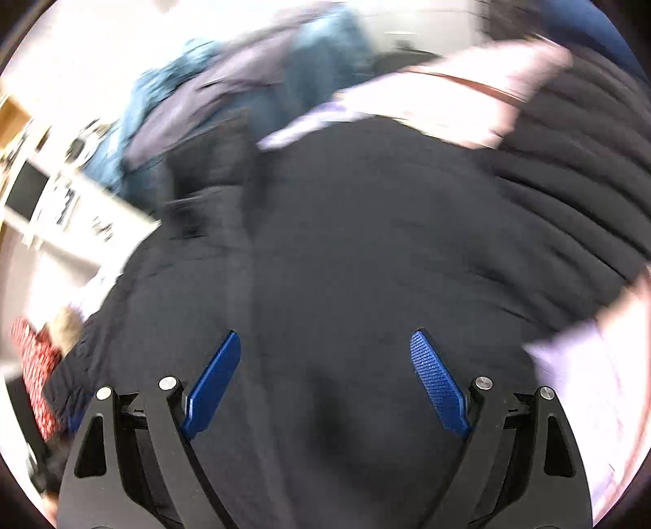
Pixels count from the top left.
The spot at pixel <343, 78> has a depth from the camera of 57.9 centimeters.
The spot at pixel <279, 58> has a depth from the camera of 45.5 centimeters.
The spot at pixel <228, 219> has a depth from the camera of 26.5 centimeters.
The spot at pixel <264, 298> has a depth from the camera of 22.4 centimeters.
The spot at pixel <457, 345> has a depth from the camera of 14.9 centimeters.
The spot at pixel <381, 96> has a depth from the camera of 27.6 centimeters.
